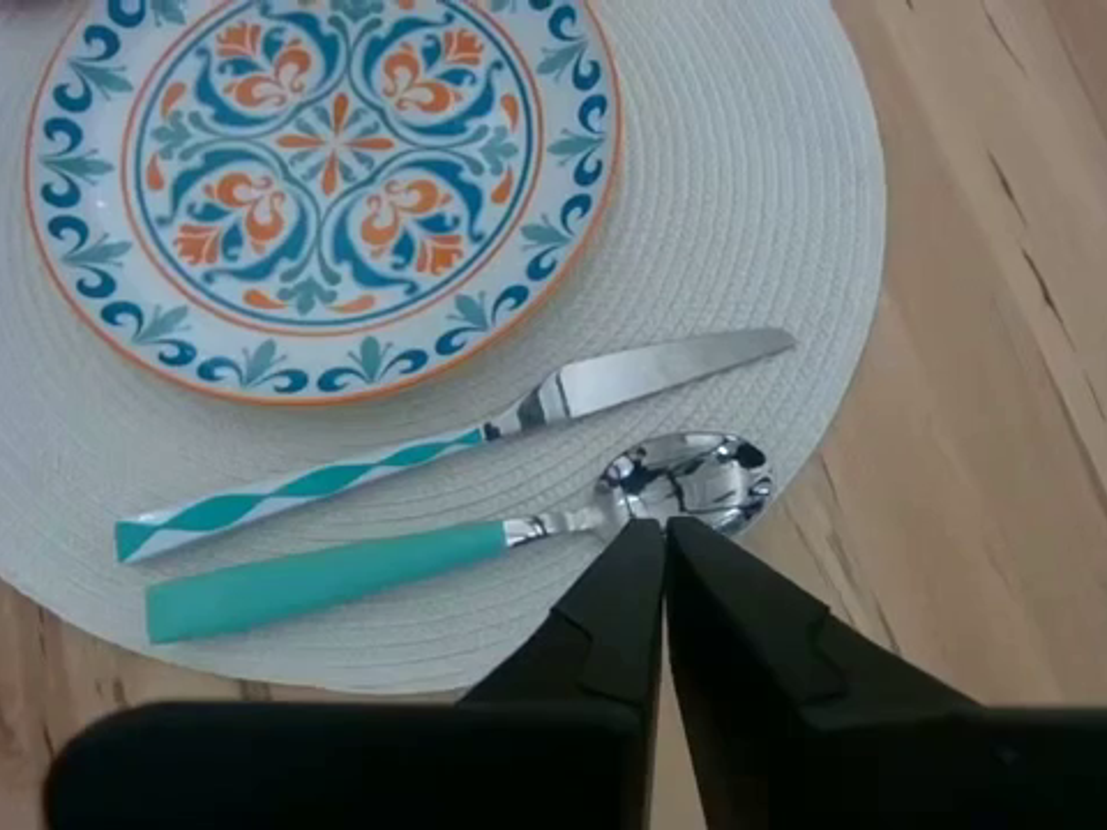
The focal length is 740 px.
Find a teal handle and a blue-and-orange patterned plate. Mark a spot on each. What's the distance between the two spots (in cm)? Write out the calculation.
Teal handle: at (227, 600), depth ≈ 22.2 cm
Blue-and-orange patterned plate: at (319, 164), depth ≈ 26.4 cm
Difference in the image plane ≈ 14.6 cm
Depth difference = 26.4 − 22.2 = 4.2 cm
Total distance = √(difference in the image plane² + depth difference²) = √(14.6² + 4.2²) = 15.2 cm
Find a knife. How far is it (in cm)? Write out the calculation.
Pixel: (616, 379)
Edge pixels: (117, 539), (764, 329)
Span in the image = √((764 − 117)² + (539 − 329)²) = 680 px
Physical span ≈ 21.9 cm
Distance from the camera = focal length × physical span ÷ span in the image = 740 × 21.9 ÷ 680 = 23.8 cm
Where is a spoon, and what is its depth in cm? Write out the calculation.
Pixel: (693, 473)
Edge pixels: (148, 594), (770, 470)
Span in the image = √((770 − 148)² + (594 − 470)²) = 634 px
Physical span ≈ 19.0 cm
Distance from the camera = focal length × physical span ÷ span in the image = 740 × 19.0 ÷ 634 = 22.2 cm
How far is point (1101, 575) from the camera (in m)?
0.236
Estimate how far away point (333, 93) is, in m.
0.271
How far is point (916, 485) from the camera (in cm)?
24.3
